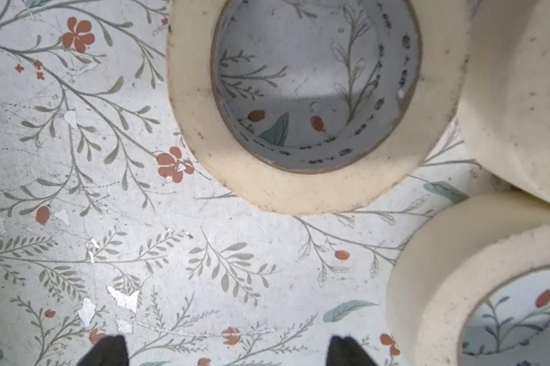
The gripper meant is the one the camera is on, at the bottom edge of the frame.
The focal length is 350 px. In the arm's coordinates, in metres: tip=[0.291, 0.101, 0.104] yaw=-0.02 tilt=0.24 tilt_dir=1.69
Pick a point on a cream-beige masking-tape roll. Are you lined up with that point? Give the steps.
Cream-beige masking-tape roll: at (534, 308)
Where the gripper would land: (238, 214)
Error right in the picture: about 0.173 m
Error up in the picture: about -0.053 m
Picture right, in the arm's axes = (cos(yaw), sin(yaw)) = (cos(-0.02), sin(-0.02)) = (1.000, -0.020)
Picture up, in the arm's axes = (-sin(yaw), cos(yaw)) = (0.020, 1.000)
Move = error right * picture right + error up * picture up = 0.173 * (1.000, -0.020) + (-0.053) * (0.020, 1.000) = (0.172, -0.056) m
Goal = tip + move = (0.291, 0.101) + (0.172, -0.056) = (0.463, 0.045) m
Distance to move = sqrt(0.172^2 + (-0.056)^2) = 0.181 m
Lined up (within 0.02 m)? 0.181 >= 0.02, so no
